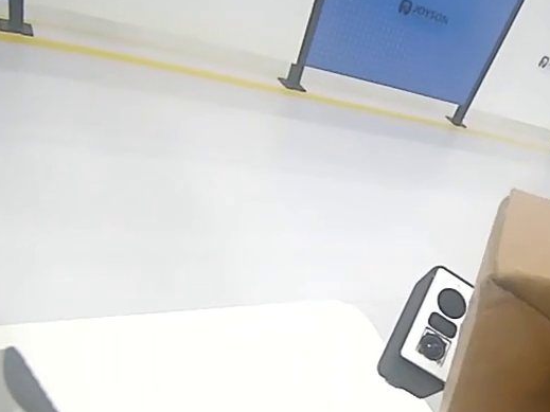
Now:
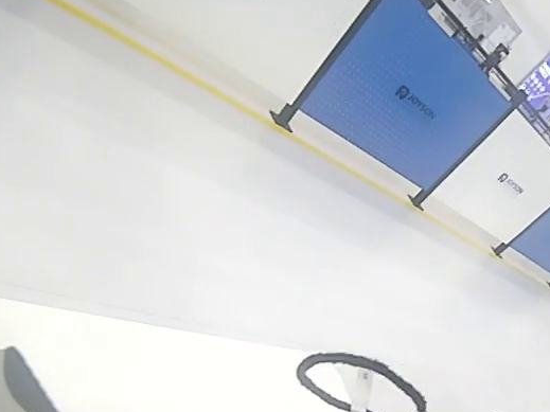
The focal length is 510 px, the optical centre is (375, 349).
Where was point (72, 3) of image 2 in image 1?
[58, 40]
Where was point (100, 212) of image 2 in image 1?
[131, 229]
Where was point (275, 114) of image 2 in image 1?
[283, 79]
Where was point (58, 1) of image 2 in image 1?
[44, 42]
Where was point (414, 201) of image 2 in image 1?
[454, 120]
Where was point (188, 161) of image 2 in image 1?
[205, 153]
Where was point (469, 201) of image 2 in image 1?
[514, 100]
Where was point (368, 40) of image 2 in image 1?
out of view
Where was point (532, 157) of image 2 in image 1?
out of view
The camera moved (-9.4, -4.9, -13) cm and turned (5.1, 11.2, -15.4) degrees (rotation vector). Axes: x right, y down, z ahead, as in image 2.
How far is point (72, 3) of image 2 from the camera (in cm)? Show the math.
In image 1: (58, 40)
Lens distortion: too large to triangulate
Estimated depth ≈ 231.5 cm
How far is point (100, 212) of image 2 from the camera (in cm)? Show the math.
In image 1: (131, 229)
Lens distortion: too large to triangulate
Estimated depth ≈ 168.2 cm
